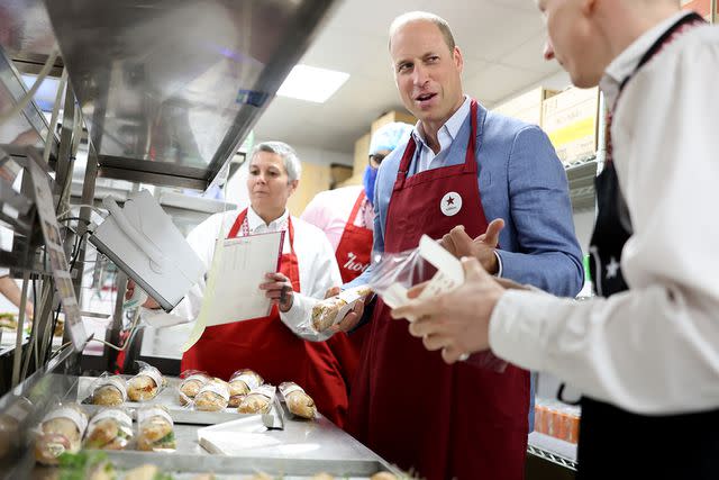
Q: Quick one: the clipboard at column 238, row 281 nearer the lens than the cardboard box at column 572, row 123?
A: Yep
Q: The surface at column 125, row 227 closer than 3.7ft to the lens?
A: Nope
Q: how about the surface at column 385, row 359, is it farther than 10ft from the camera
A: Nope
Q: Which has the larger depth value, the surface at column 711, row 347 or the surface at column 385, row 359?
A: surface at column 385, row 359
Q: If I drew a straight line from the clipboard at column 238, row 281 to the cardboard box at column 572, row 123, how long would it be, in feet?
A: 4.6
